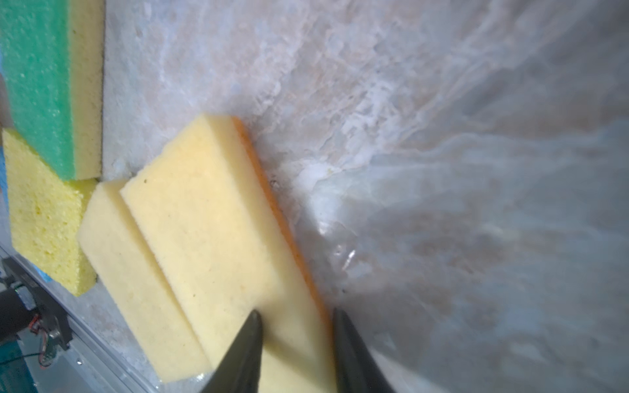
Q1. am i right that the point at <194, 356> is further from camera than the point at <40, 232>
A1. No

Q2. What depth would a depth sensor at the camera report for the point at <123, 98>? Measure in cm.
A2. 12.6

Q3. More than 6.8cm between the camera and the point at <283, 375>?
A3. Yes

